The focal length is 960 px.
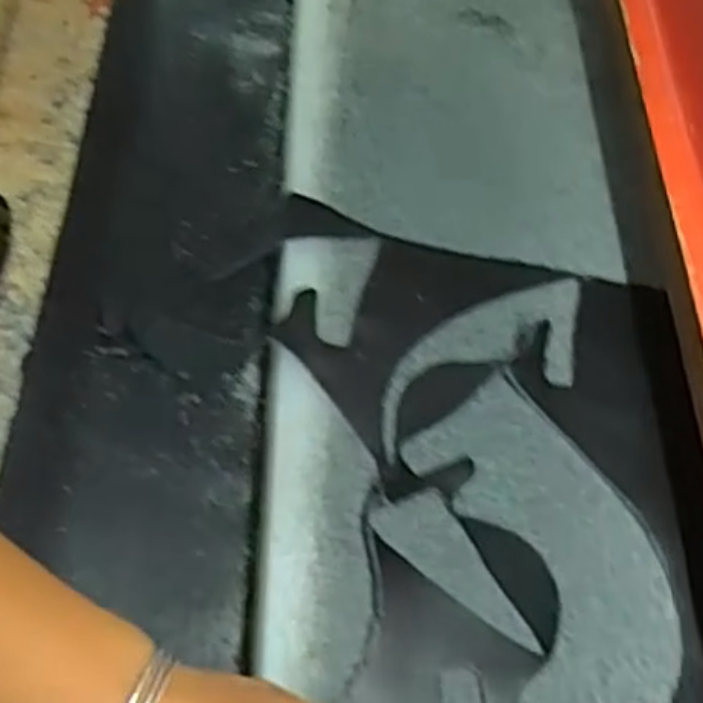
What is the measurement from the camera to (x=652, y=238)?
0.669 meters

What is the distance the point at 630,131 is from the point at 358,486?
0.372 metres

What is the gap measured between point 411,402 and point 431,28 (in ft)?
1.109

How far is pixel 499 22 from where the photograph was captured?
30.08 inches

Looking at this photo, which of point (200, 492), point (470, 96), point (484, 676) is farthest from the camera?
point (470, 96)

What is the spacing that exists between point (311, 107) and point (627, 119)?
24.4 centimetres

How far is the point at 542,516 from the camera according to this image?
1.773 feet

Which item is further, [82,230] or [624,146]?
[624,146]

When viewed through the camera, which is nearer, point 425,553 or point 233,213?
point 425,553

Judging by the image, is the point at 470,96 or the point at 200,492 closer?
the point at 200,492

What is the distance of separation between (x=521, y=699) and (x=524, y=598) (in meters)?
0.053

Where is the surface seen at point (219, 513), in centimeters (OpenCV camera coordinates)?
(-7.3, 9.0, 53.7)

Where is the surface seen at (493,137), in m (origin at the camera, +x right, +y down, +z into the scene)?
(0.104, -0.156, 0.698)

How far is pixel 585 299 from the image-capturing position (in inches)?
25.04

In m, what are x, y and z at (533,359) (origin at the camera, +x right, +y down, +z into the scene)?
(0.113, 0.005, 0.595)

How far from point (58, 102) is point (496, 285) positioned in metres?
0.310

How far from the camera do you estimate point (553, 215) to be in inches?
26.95

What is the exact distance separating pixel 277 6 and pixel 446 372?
35.1cm

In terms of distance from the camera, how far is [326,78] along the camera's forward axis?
2.260 feet

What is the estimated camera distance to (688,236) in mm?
607

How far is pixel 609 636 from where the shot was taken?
0.518 metres

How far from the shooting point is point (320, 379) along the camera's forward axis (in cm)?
56.1

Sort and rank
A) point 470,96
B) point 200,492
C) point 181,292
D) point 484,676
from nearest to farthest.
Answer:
point 484,676 → point 200,492 → point 181,292 → point 470,96
